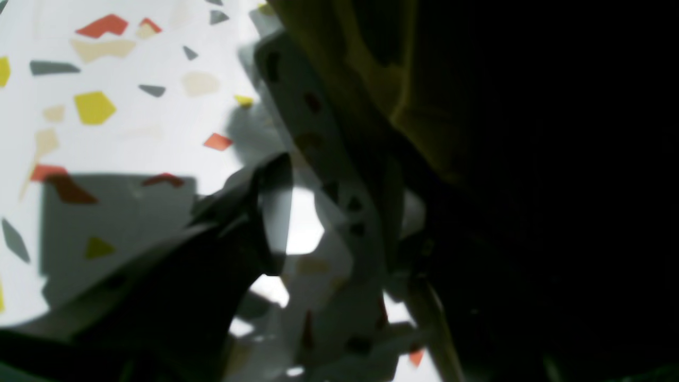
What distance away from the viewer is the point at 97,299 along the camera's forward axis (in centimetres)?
5.0

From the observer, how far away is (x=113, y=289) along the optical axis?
52mm

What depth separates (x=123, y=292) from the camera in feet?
0.169

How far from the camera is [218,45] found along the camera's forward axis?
4.18 inches

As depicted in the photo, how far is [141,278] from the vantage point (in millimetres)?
54

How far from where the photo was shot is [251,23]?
0.355 feet
